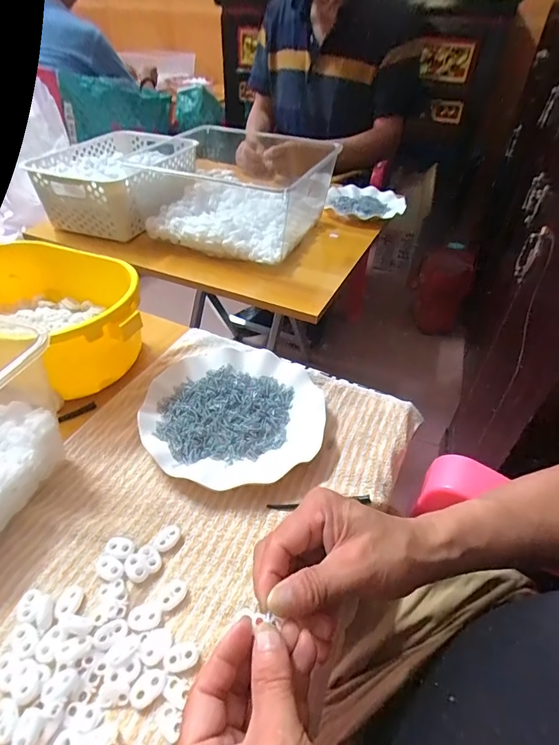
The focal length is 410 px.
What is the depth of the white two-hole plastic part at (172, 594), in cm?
30.5
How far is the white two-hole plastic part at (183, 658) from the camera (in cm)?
27.6
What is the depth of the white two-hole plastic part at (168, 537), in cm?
33.6
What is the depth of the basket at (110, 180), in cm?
81.0
